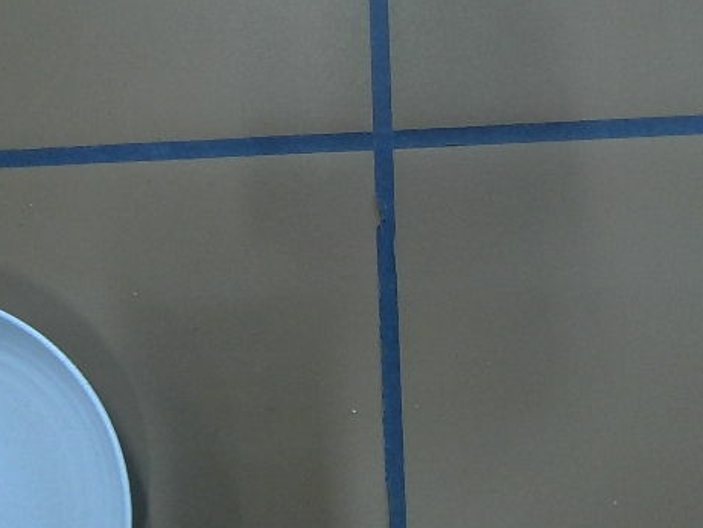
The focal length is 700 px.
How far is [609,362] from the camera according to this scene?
36.2 cm

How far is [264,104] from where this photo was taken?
1.242 feet

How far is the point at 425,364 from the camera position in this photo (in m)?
0.368

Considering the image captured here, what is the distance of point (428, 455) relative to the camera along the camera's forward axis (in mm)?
367

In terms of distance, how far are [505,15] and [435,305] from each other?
0.520ft

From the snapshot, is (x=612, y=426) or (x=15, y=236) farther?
(x=15, y=236)

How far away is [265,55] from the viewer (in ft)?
1.245

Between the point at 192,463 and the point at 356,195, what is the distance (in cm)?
16.6

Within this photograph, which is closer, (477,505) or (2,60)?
(477,505)

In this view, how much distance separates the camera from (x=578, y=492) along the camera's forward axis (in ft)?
1.184

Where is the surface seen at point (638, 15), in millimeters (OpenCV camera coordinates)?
(151, -131, 366)

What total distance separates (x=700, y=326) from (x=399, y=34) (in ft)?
0.714

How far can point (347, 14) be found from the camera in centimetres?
37.7

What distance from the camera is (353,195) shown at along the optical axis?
0.374m

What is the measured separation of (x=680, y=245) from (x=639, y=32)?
0.114 m

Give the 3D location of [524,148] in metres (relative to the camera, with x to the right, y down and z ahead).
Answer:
(0.091, -0.061, 0.368)

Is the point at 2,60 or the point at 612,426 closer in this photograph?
the point at 612,426

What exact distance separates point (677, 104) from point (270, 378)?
25.7 cm

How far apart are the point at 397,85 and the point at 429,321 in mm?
127

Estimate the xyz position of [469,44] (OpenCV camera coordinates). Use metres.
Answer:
(0.063, -0.117, 0.372)

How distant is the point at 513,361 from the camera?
36.5 cm
